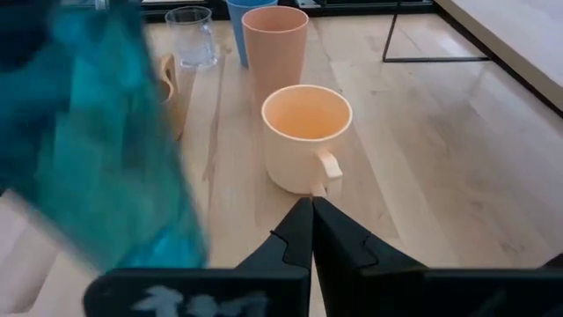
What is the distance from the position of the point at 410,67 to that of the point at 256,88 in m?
0.300

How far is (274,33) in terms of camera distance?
29.7 cm

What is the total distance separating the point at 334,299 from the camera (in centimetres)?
7.4

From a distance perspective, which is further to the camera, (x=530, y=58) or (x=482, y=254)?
(x=482, y=254)

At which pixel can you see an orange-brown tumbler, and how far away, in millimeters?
[274, 44], 307 millimeters

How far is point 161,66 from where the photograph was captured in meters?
0.378

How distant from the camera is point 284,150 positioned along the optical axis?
0.257m

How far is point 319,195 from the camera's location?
11.40 inches

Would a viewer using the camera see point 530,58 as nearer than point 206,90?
Yes

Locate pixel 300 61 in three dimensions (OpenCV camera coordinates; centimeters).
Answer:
(2.1, -11.9, 34.1)

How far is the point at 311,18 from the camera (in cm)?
64.6

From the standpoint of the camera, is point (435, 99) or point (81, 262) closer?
point (81, 262)

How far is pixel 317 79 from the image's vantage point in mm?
471

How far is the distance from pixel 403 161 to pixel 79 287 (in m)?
0.357

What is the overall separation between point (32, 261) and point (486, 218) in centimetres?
44.5

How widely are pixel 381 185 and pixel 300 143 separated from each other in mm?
131

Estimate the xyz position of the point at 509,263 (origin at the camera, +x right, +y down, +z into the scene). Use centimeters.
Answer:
(21.0, 9.6, 26.0)

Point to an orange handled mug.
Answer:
(304, 133)

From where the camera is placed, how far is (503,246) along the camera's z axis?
27.1 centimetres
